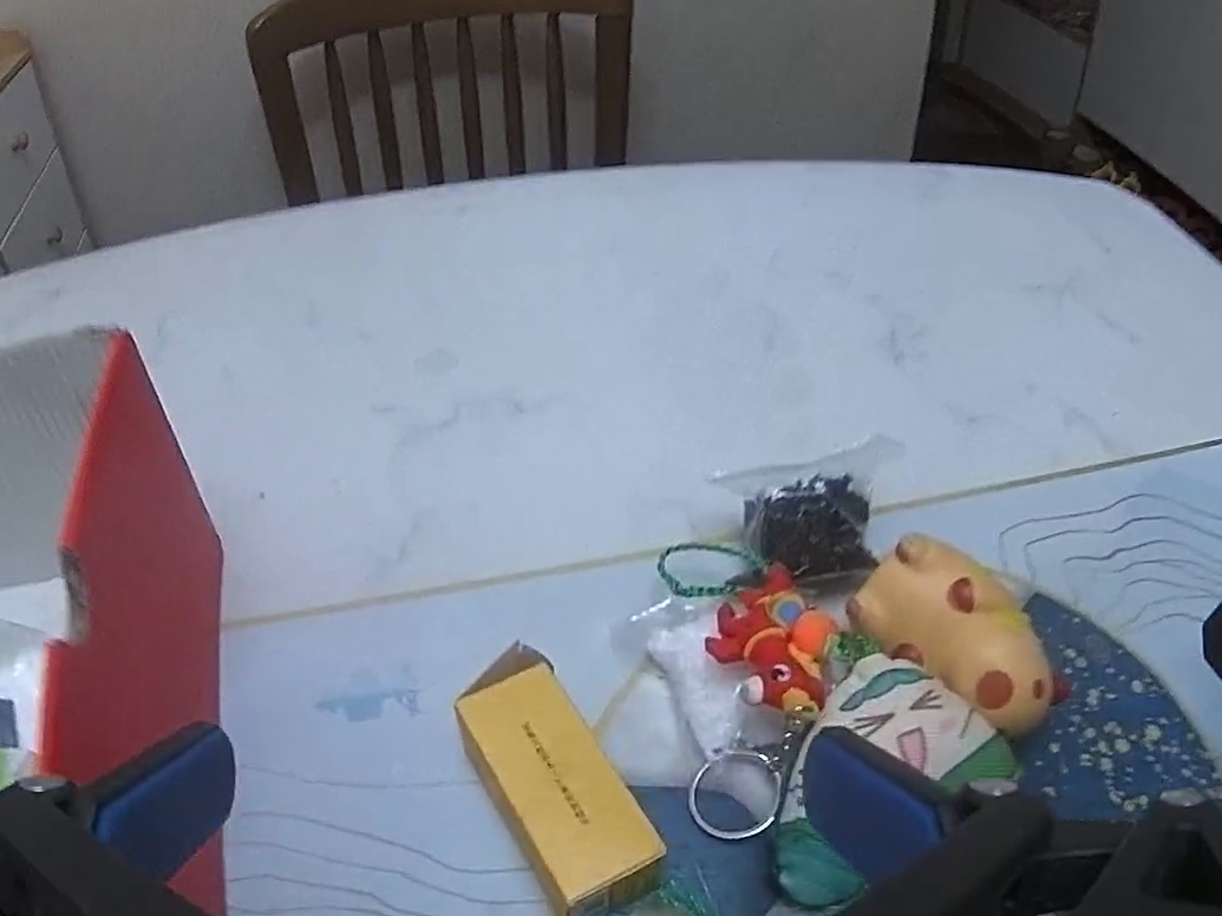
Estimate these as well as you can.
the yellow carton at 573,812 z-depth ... 22.5 centimetres
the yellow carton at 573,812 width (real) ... 3.2 centimetres
